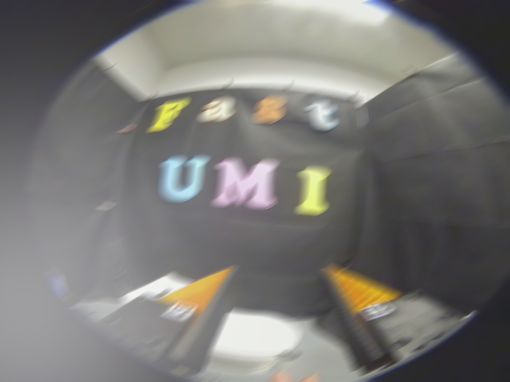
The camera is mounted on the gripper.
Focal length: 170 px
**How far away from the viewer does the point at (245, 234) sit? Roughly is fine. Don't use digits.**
One hundred four centimetres.

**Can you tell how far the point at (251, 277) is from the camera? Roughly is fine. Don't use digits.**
One hundred one centimetres.

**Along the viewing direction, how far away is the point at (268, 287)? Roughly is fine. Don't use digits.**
One hundred centimetres.

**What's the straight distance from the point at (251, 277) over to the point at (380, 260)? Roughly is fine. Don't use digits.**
Eighty-three centimetres.

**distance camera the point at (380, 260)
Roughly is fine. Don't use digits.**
Seventy-one centimetres.

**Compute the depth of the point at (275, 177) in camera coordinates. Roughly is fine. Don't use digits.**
One hundred five centimetres.

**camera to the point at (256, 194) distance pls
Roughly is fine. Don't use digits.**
One hundred five centimetres.

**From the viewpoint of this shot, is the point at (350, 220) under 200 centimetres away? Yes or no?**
Yes.

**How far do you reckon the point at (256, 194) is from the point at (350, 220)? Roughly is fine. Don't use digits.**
Sixty-four centimetres.

